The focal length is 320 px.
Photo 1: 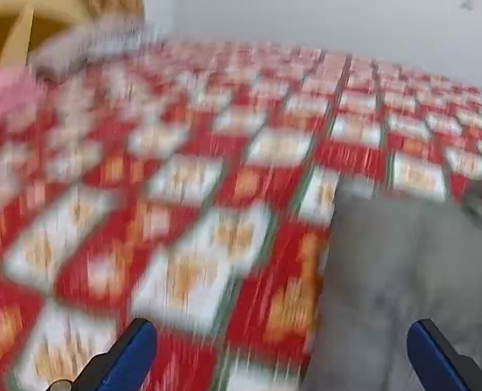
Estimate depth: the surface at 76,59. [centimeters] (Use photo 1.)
97.2

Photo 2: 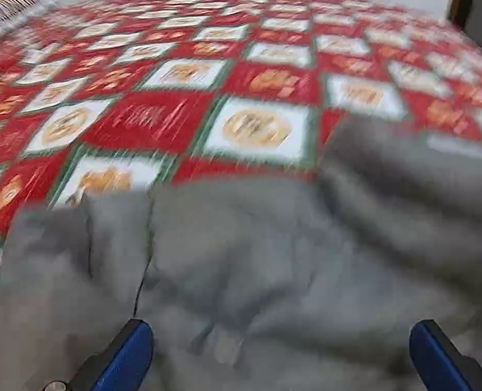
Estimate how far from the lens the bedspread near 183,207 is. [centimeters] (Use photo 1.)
31.8

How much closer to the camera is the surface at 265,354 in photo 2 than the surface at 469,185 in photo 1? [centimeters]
19.9

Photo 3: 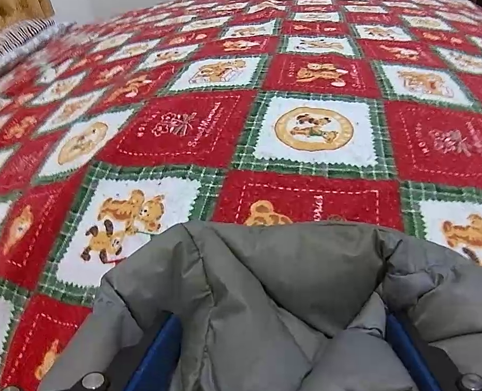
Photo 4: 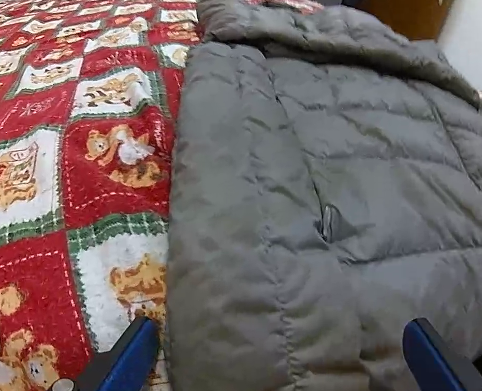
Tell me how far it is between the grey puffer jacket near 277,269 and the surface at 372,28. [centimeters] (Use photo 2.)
55.6

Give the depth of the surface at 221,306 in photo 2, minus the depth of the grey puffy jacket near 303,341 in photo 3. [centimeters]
2.1

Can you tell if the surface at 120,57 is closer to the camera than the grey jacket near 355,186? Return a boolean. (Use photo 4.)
false

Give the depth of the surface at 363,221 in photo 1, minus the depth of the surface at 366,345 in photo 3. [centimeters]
17.0

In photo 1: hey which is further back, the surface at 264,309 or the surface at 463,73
surface at 463,73

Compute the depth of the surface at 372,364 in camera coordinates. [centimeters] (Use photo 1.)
15.3

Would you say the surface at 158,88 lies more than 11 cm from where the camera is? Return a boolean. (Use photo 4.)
true

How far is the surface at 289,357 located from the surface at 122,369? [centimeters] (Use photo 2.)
6.1

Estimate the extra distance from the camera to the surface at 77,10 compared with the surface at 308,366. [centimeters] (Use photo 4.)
45.4

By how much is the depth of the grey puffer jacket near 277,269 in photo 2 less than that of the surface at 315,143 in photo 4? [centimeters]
5.8

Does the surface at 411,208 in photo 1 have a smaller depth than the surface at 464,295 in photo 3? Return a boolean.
false

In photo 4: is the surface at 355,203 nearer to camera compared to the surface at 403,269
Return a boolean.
false

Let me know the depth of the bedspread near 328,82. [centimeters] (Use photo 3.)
23.3

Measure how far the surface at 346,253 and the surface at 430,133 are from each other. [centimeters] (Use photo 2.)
18.4

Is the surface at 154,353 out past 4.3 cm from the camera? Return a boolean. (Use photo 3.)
true

